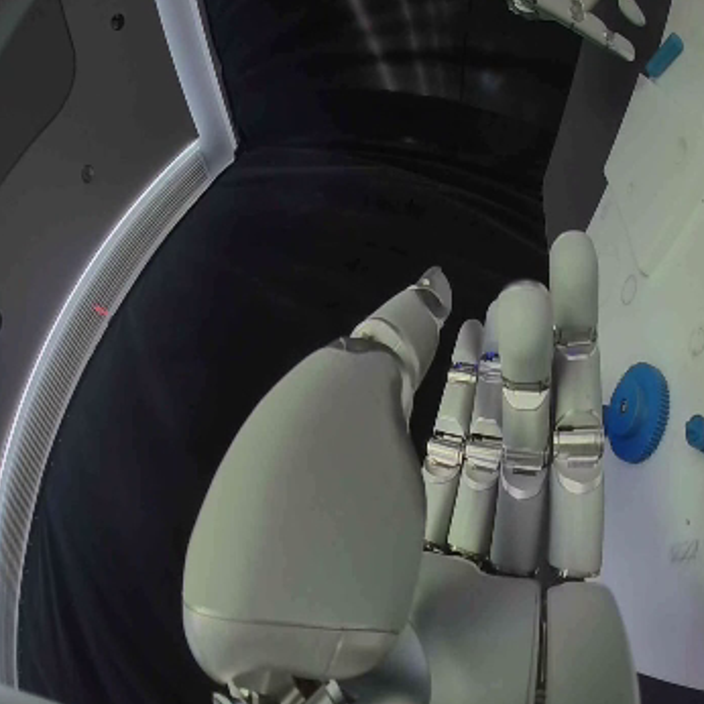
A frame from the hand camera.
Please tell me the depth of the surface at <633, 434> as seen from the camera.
Depth: 12.2 cm.

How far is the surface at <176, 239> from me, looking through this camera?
About 131.6 cm.

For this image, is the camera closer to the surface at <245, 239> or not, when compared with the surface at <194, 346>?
Nope.

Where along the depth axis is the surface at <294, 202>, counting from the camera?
Somewhere near 116.6 cm.

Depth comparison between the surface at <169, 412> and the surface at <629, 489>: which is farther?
Looks like the surface at <169, 412>.

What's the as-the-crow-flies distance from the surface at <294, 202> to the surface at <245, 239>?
roughly 24.3 cm

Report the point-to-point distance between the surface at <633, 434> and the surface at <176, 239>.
Close to 173.3 cm.

